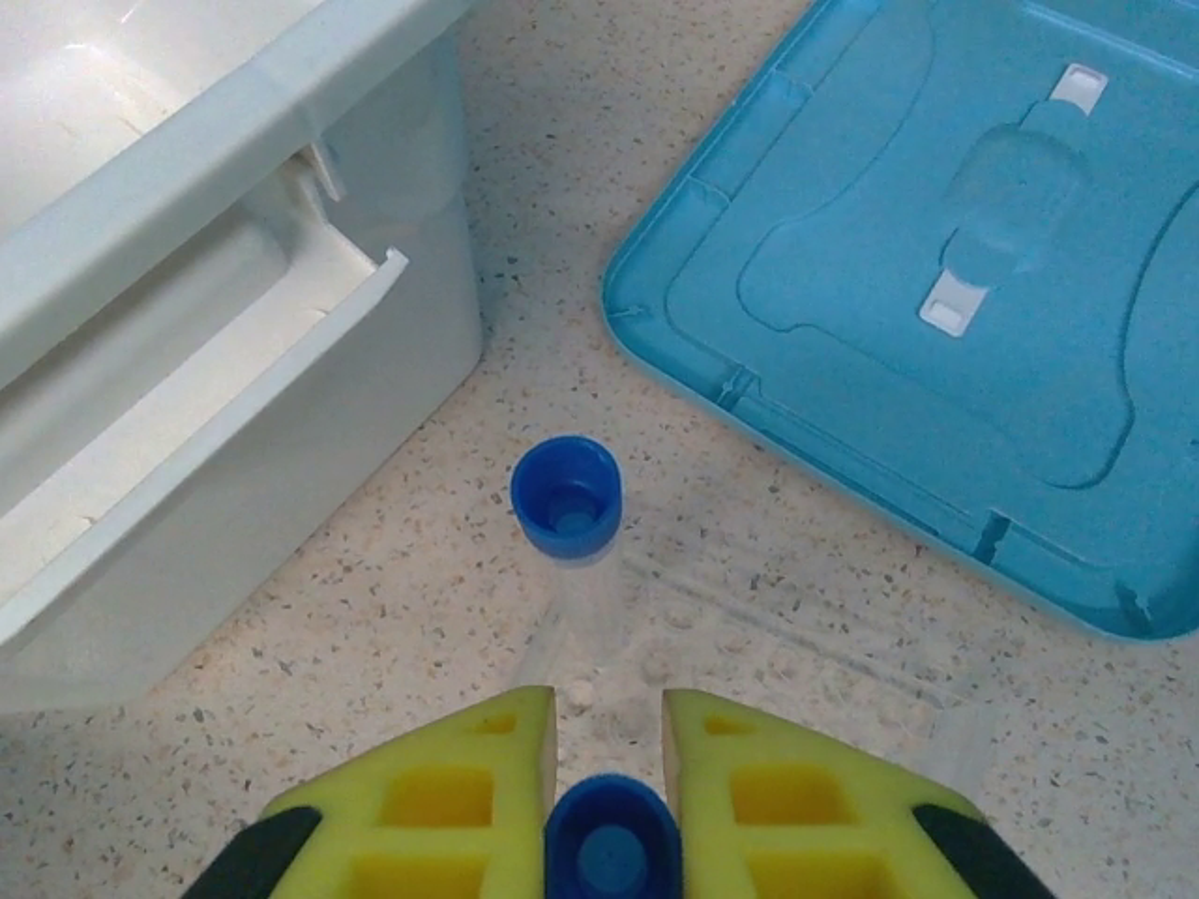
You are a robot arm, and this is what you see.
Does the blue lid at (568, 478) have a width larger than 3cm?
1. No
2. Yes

1

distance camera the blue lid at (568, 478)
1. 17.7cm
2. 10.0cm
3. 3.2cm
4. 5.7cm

2

